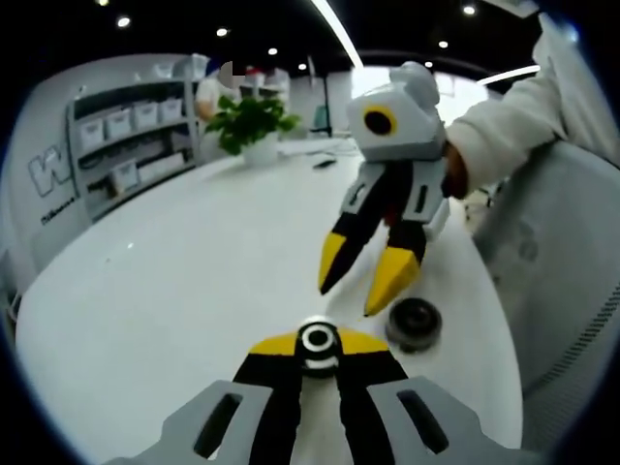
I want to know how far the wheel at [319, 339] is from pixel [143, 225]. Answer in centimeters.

49.4 centimeters.

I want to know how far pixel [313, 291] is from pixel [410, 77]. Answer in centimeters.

20.2 centimeters.

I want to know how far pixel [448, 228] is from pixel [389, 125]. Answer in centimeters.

20.0 centimeters.

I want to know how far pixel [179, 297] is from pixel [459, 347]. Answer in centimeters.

26.3 centimeters.

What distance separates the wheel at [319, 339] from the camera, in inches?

4.9 inches.

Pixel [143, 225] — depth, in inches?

14.7 inches.

